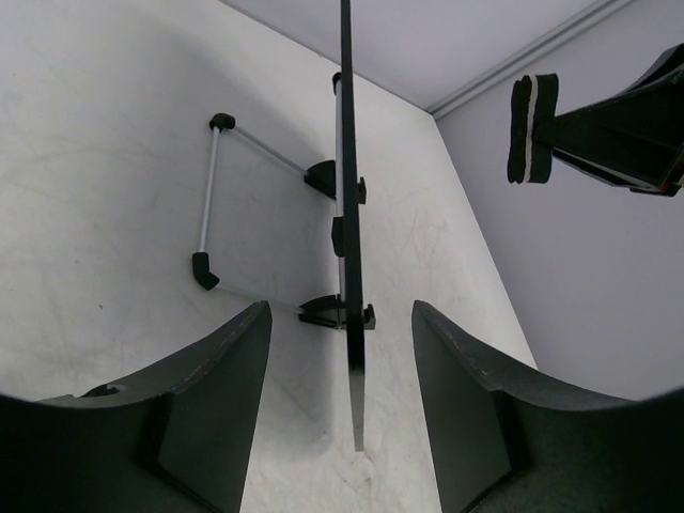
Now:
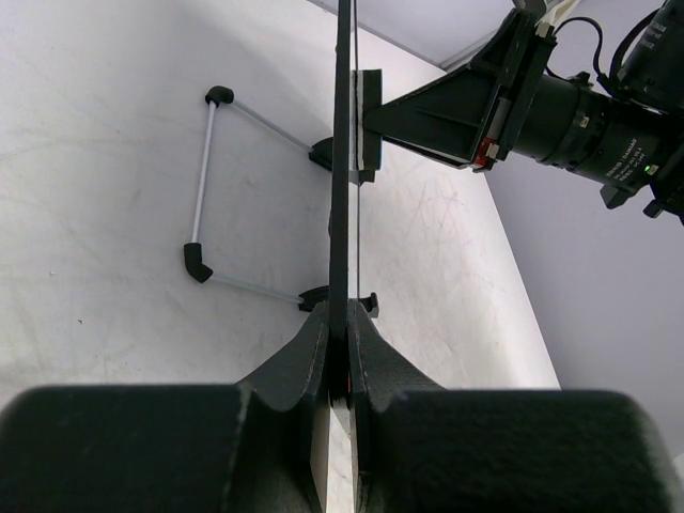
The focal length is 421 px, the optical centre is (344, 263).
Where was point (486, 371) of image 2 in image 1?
hidden
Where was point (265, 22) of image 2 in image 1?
[267, 63]
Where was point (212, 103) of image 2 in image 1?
[215, 128]
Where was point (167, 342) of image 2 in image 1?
[178, 333]
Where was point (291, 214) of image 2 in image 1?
[292, 228]
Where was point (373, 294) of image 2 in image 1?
[370, 306]
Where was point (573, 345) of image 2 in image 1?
[567, 373]
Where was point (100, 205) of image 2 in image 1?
[121, 206]
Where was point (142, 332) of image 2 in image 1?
[156, 322]
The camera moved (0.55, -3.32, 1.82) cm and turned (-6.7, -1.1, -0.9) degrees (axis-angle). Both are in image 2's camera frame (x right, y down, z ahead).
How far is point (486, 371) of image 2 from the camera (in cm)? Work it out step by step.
Match in image 1: hidden, so can't triangulate
Depth ≈ 56.0 cm
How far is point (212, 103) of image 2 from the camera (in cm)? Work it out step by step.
Match in image 1: (215, 128)
Lens distortion: small
With the camera's turn undone = (215, 128) rotated by (6.7, 1.1, 0.9) degrees = (221, 70)
Disparity in y = 70 − 103 = -33 px
Pixels from centre = 70 − 263 = -193 px
Depth = (focal length × move down − pixels from centre × move ahead) / disparity = (421 × (-3.32) − (-193) × 1.82) / (-33) = (-1397.72 − (-351.26)) / (-33) = -1046.46 / (-33) = 31.7 cm
